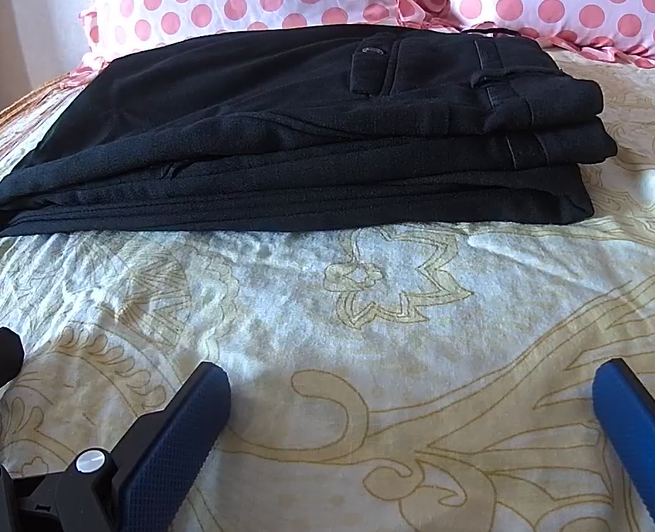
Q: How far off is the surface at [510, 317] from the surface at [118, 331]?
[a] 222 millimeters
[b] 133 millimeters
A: b
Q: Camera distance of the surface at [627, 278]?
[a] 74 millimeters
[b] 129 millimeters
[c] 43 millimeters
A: b
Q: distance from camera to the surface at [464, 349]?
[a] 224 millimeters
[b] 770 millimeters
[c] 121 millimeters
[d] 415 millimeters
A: c
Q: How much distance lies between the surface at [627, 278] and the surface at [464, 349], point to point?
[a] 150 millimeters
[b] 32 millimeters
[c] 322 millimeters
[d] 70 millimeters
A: d
